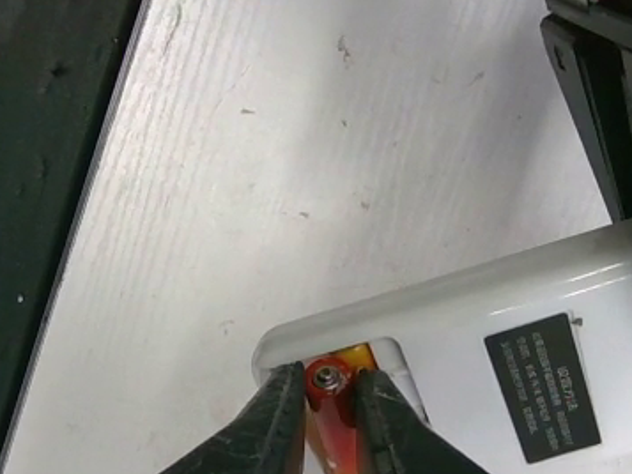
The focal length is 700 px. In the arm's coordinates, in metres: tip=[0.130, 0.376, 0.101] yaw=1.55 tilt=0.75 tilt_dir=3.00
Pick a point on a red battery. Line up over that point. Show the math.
Red battery: at (333, 418)
Spot straight below the gripper: (327, 387)
Offset right in the image ≈ 0.001 m
Offset up in the image ≈ -0.006 m
Image right, in the arm's axes = (cos(yaw), sin(yaw)) = (cos(1.55), sin(1.55)) = (0.021, 1.000)
Image up, in the arm's axes = (-sin(yaw), cos(yaw)) = (-1.000, 0.021)
Move = offset right × image right + offset up × image up = 0.001 × (0.021, 1.000) + (-0.006) × (-1.000, 0.021) = (0.006, 0.001) m
Goal = tip + move = (0.130, 0.376) + (0.006, 0.001) = (0.136, 0.377) m
Distance to move = √(0.006² + 0.001²) = 0.006 m
Lined up to begin with (within 0.02 m)? 0.006 < 0.02, so yes
